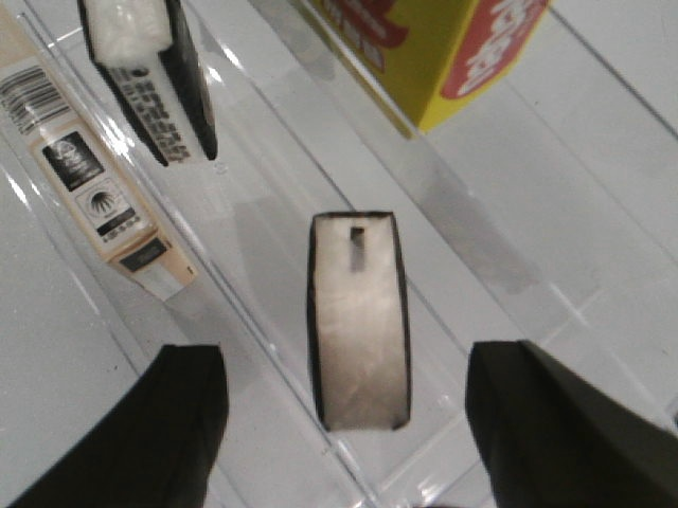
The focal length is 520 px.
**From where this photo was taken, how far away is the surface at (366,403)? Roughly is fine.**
about 13 centimeters

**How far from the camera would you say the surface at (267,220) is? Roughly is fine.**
about 29 centimeters

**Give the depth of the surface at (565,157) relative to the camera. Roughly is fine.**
about 33 centimeters

